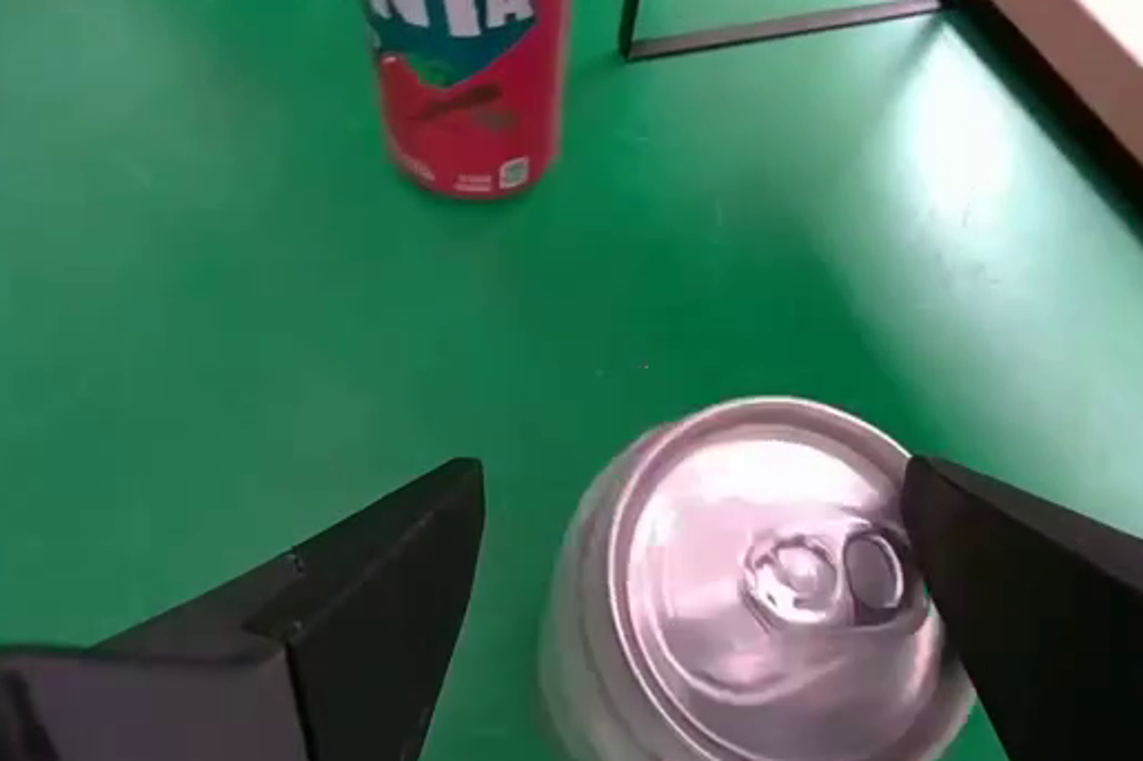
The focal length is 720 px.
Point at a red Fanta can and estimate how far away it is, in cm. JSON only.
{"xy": [467, 32], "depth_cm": 20.2}
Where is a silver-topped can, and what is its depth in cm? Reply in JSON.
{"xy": [749, 657], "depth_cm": 9.9}
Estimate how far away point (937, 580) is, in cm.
9.8
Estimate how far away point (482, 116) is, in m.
0.230
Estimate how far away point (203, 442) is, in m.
0.216
